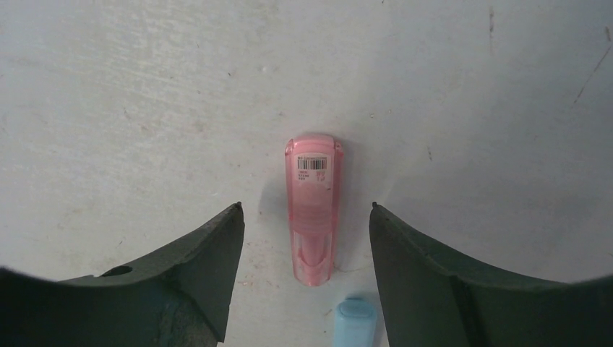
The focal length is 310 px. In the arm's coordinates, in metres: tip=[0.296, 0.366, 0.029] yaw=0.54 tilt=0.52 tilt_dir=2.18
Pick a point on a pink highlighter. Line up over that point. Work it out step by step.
Pink highlighter: at (314, 152)
Where the gripper would land: (305, 208)
Offset right in the picture ≈ 0.004 m
Offset up in the picture ≈ 0.028 m
Picture right, in the arm's axes = (cos(yaw), sin(yaw)) = (cos(0.54), sin(0.54)) = (0.858, 0.514)
Picture up, in the arm's axes = (-sin(yaw), cos(yaw)) = (-0.514, 0.858)
Move = offset right · picture right + offset up · picture up = 0.004 · (0.858, 0.514) + 0.028 · (-0.514, 0.858) = (-0.011, 0.026) m
Target = tip + move = (0.296, 0.366) + (-0.011, 0.026) = (0.285, 0.392) m
Length of the move = √((-0.011)² + 0.026²) = 0.028 m
Lined up before the move (within 0.02 m)? 0.028 ≥ 0.02, so no
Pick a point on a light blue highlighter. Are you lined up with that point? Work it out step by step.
Light blue highlighter: at (356, 312)
Where the gripper would land: (305, 208)
Offset right in the picture ≈ 0.028 m
Offset up in the picture ≈ -0.066 m
Picture right, in the arm's axes = (cos(yaw), sin(yaw)) = (cos(0.54), sin(0.54)) = (0.858, 0.514)
Picture up, in the arm's axes = (-sin(yaw), cos(yaw)) = (-0.514, 0.858)
Move = offset right · picture right + offset up · picture up = 0.028 · (0.858, 0.514) + (-0.066) · (-0.514, 0.858) = (0.058, -0.042) m
Target = tip + move = (0.296, 0.366) + (0.058, -0.042) = (0.354, 0.324) m
Length of the move = √(0.058² + (-0.042)²) = 0.072 m
Lined up (within 0.02 m)? 0.072 ≥ 0.02, so no
